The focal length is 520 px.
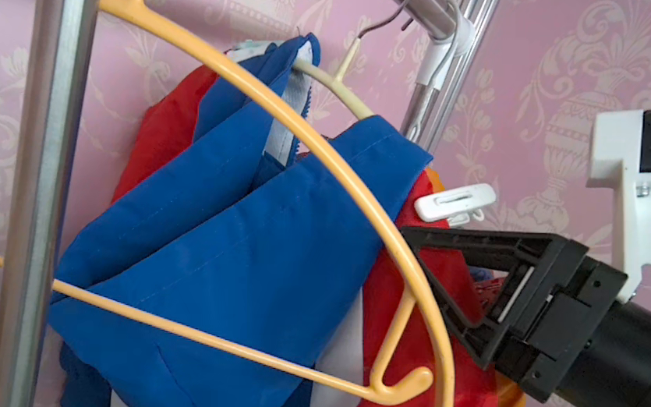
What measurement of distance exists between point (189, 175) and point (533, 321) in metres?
0.221

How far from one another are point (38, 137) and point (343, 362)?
0.728 feet

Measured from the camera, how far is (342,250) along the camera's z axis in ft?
1.056

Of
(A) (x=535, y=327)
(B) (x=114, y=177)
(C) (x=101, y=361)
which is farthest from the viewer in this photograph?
(B) (x=114, y=177)

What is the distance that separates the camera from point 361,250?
320 millimetres

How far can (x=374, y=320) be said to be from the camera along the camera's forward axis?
0.320m

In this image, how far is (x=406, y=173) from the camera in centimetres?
31.9

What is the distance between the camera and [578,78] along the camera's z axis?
2.367ft

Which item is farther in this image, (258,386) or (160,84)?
(160,84)

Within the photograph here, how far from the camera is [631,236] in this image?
0.276 m

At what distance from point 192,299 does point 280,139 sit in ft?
0.402

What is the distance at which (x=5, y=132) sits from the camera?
41.8 cm

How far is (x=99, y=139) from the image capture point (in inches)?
18.92

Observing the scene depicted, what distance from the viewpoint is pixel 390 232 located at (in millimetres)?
225

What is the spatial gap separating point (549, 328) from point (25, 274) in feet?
0.729

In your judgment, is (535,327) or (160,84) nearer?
(535,327)

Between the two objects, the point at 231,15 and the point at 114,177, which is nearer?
the point at 114,177

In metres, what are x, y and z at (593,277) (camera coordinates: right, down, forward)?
(0.115, 0.033, 0.248)

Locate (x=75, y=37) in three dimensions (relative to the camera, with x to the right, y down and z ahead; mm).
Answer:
(-80, -48, 166)

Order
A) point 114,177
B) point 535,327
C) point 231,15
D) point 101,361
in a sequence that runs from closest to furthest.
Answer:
point 535,327 → point 101,361 → point 114,177 → point 231,15

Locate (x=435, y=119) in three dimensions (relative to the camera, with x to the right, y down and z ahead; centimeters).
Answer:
(14.8, -10.3, 80.7)

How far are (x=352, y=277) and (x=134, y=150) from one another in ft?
0.828

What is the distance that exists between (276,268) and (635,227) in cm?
18.4
